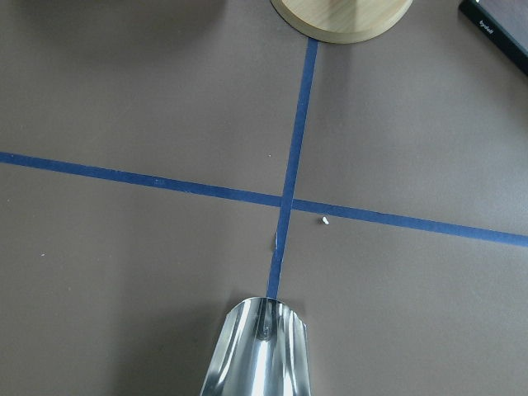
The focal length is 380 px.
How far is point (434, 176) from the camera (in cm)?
35.9
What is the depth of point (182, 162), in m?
0.357
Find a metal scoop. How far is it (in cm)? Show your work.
Pixel: (259, 359)
Edges: (216, 346), (306, 346)
Span in pixels = 306 − 216 = 90 px
Physical span ≈ 8.0 cm
Depth = focal length × physical span / span in pixels = 380 × 8.0 / 90 = 33.8 cm
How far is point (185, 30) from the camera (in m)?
0.362
